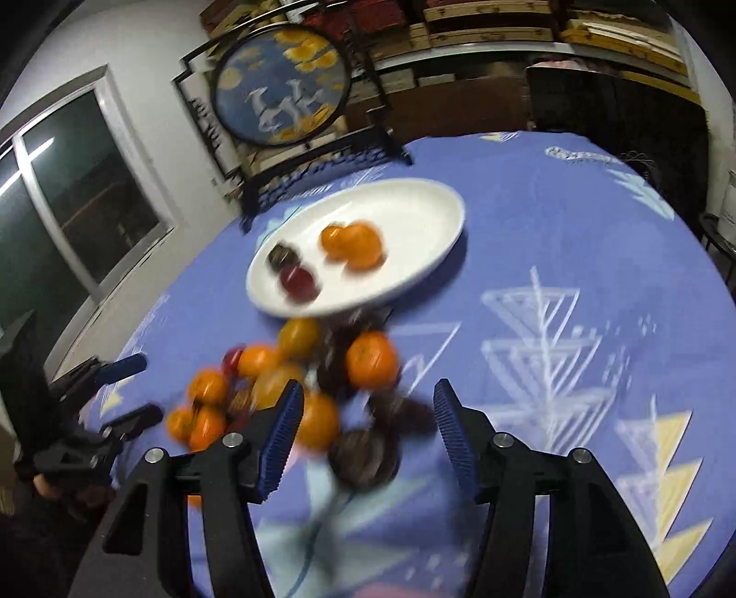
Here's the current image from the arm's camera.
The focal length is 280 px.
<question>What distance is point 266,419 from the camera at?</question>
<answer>87 millimetres</answer>
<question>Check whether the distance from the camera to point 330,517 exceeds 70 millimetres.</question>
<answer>Yes</answer>
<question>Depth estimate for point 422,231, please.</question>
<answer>309 millimetres</answer>
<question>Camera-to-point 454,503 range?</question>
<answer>118 millimetres</answer>
